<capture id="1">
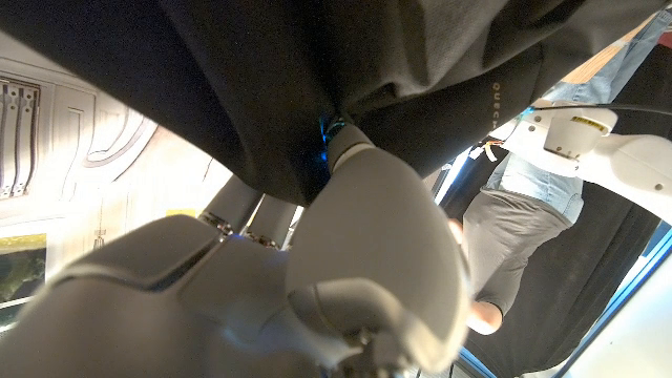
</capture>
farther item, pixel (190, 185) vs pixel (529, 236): pixel (529, 236)
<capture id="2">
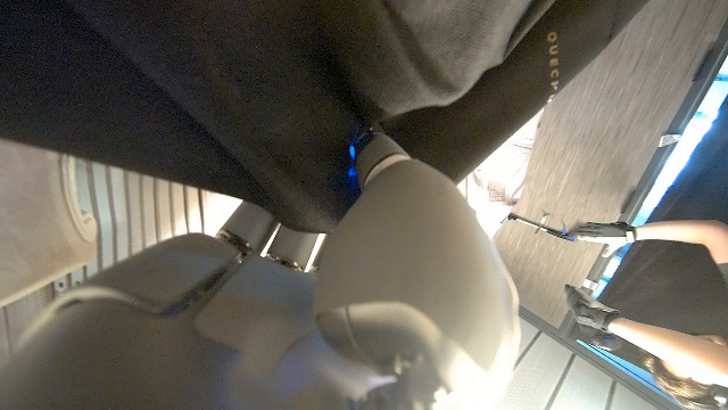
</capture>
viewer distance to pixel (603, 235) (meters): 1.526
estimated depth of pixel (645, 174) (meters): 1.517
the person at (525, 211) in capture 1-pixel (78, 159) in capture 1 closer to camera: pixel (78, 159) in capture 1
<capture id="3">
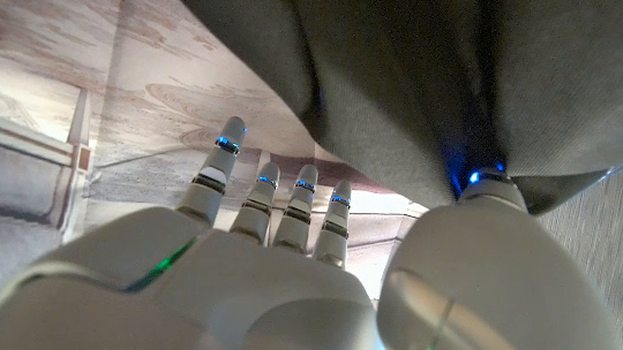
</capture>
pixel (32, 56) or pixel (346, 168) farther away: pixel (346, 168)
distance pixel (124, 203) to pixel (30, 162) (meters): 0.077
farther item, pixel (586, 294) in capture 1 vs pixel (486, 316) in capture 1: pixel (586, 294) in capture 1
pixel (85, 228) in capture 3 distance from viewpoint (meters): 0.277
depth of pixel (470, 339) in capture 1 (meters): 1.919
